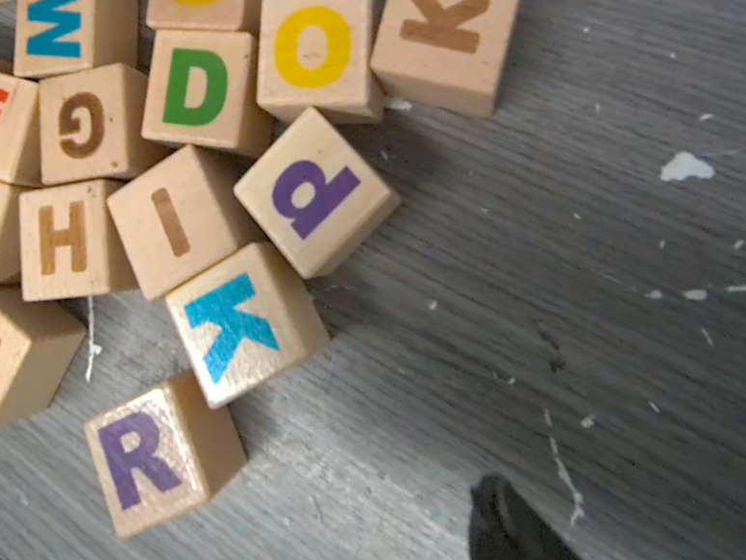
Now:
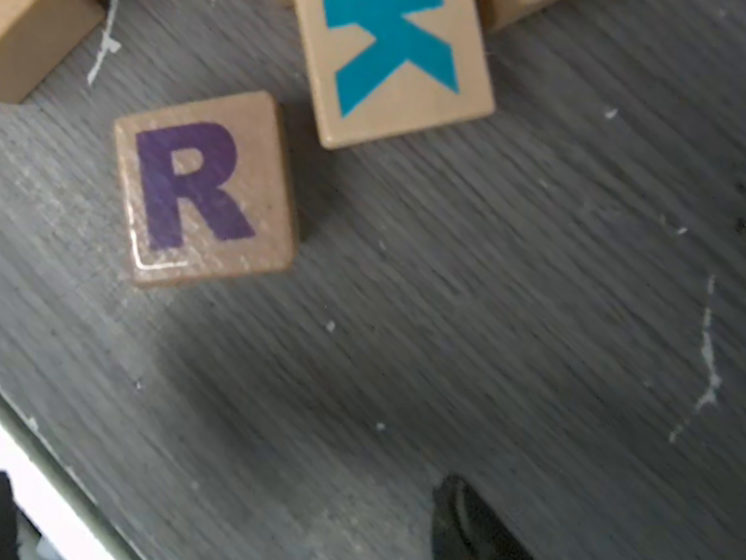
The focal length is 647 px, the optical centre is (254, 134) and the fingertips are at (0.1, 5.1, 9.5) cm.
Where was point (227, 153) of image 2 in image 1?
[152, 430]
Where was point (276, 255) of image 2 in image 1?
[196, 494]
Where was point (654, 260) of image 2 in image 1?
[499, 409]
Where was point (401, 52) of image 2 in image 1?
[239, 332]
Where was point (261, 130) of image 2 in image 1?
[168, 409]
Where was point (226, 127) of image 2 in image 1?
[147, 413]
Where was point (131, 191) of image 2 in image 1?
[102, 473]
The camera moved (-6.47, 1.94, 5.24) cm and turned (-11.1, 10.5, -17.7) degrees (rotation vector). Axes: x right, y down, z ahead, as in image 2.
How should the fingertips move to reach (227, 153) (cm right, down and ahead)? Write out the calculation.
Match in image 1: (152, 430)
Lens distortion: small
With the camera's turn undone = (152, 430) rotated by (11.1, -10.5, 17.7) degrees = (-30, 241)
Disparity in x = -30 - 227 = -257 px
Pixels from centre = -30 - 254 = -284 px
Depth = (focal length × move right - pixels from centre × move ahead) / disparity = (647 × (-6.47) - (-284) × 5.24) / (-257) = (-4186.09 - (-1488.16)) / (-257) = -2697.93 / (-257) = 10.5 cm
Right of the camera = (x - centre x) × depth / focal length = (227 - 254) × 10.5 / 647 = -0.4 cm
Down from the camera = (y - centre y) × depth / focal length = (153 - 134) × 10.5 / 647 = 0.3 cm
From the fingertips = (right, down, depth) - fingertips = (-0.4, 0.3, 10.5) - (0.1, 5.1, 9.5) = (-0.5, -4.8, 1.0) cm
Would the fingertips close on that exact spot? no
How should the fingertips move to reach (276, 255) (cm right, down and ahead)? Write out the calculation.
Match in image 1: (196, 494)
Lens distortion: small
With the camera's turn undone = (196, 494) rotated by (11.1, -10.5, 17.7) degrees = (-2, 308)
Disparity in x = -2 - 276 = -278 px
Pixels from centre = -2 - 254 = -256 px
Depth = (focal length × move right - pixels from centre × move ahead) / disparity = (647 × (-6.47) - (-256) × 5.24) / (-278) = (-4186.09 - (-1341.44)) / (-278) = -2844.65 / (-278) = 10.2 cm
Right of the camera = (x - centre x) × depth / focal length = (276 - 254) × 10.2 / 647 = 0.3 cm
Down from the camera = (y - centre y) × depth / focal length = (255 - 134) × 10.2 / 647 = 1.9 cm
From the fingertips = (right, down, depth) - fingertips = (0.3, 1.9, 10.2) - (0.1, 5.1, 9.5) = (0.2, -3.2, 0.7) cm
Would the fingertips close on that exact spot? no
